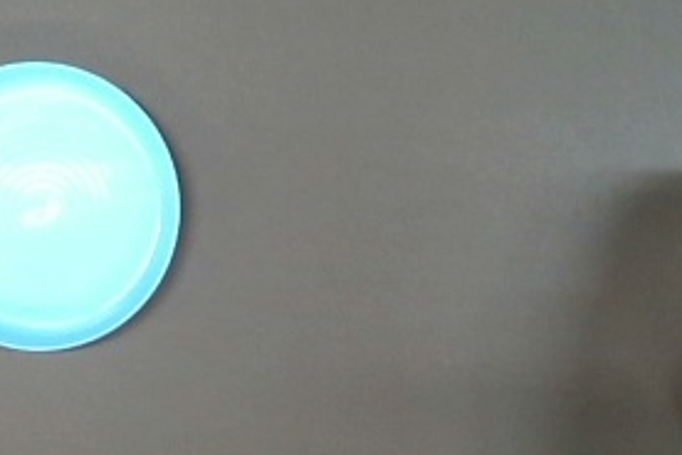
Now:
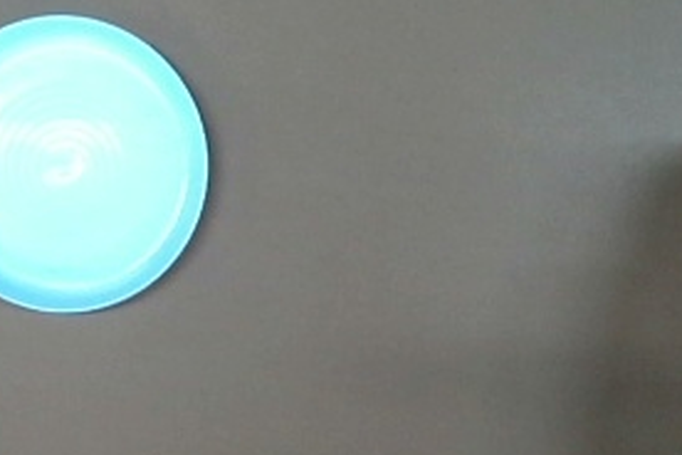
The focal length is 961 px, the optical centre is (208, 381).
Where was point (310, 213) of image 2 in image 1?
[282, 248]
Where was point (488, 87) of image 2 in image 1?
[452, 121]
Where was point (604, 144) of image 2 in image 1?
[568, 173]
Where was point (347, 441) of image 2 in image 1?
out of view
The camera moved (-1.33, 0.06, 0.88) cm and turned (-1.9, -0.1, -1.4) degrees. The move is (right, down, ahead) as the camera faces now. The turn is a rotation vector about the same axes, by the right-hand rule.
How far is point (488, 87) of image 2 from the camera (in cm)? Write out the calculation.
In image 1: (452, 121)
Lens distortion: small
Without the rotation = (452, 121) rotated by (1.9, 0.1, 1.4) degrees = (463, 93)
Disparity in x = 463 - 488 = -25 px
Pixels from centre = 463 - 208 = 255 px
Depth = (focal length · move right - pixels from centre · move ahead) / disparity = (961 · (-1.33) - 255 · 0.88) / (-25) = (-1278.13 - 224.4) / (-25) = -1502.53 / (-25) = 60.1 cm
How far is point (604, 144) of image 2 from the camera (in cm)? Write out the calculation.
In image 1: (568, 173)
Lens distortion: small
Without the rotation = (568, 173) rotated by (1.9, 0.1, 1.4) degrees = (578, 148)
Disparity in x = 578 - 604 = -26 px
Pixels from centre = 578 - 208 = 370 px
Depth = (focal length · move right - pixels from centre · move ahead) / disparity = (961 · (-1.33) - 370 · 0.88) / (-26) = (-1278.13 - 325.6) / (-26) = -1603.73 / (-26) = 61.7 cm
